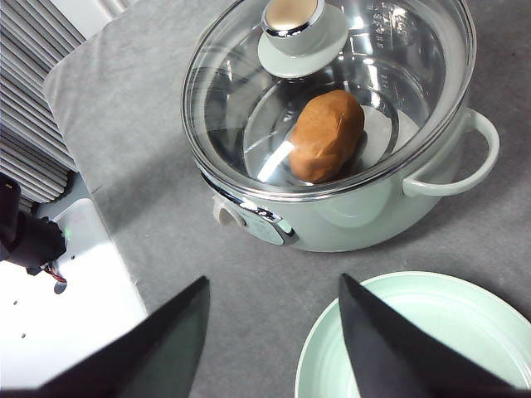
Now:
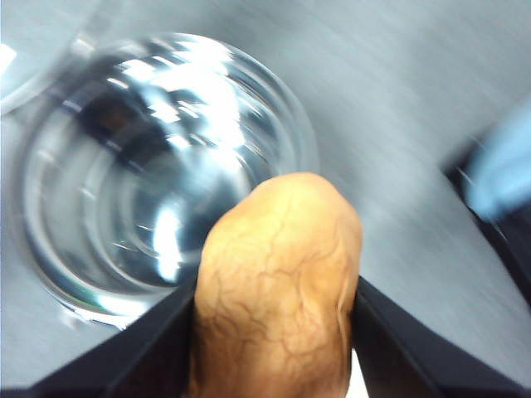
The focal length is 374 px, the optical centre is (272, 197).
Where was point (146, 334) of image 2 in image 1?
on the gripper
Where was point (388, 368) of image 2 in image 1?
on the gripper
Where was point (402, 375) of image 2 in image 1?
on the gripper
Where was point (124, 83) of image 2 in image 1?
hidden
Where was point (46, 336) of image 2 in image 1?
[196, 254]
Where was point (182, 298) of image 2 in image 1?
on the gripper
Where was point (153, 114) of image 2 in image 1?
hidden
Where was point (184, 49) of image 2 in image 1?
out of view
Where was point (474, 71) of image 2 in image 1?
out of view
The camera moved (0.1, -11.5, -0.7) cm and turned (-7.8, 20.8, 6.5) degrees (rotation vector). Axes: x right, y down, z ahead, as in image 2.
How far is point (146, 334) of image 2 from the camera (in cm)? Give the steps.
Same point in image 1: it moves with the camera, so can't triangulate
Estimated depth ≈ 8.6 cm
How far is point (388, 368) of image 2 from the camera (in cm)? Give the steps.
Same point in image 1: it moves with the camera, so can't triangulate
Estimated depth ≈ 8.6 cm
